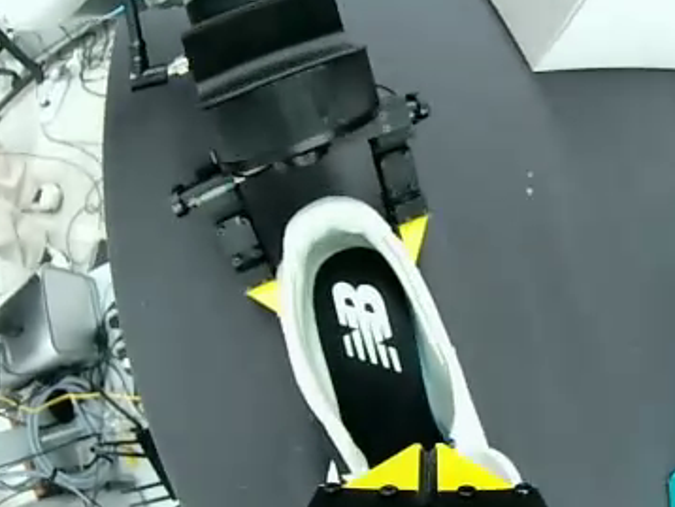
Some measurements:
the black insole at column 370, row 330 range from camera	23.7 centimeters
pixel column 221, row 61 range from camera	15.5 centimeters
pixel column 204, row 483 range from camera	26.4 centimeters
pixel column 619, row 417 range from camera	24.6 centimeters
